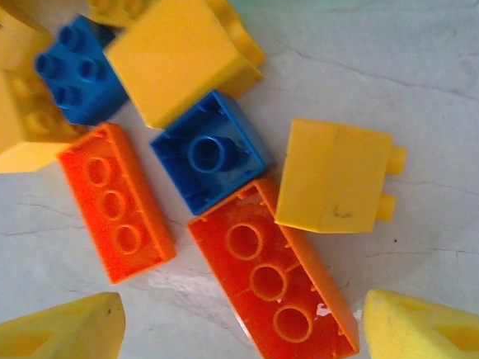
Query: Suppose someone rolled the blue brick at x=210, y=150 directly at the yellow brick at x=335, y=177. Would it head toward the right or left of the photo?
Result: right
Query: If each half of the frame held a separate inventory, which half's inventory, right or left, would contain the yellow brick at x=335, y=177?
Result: right
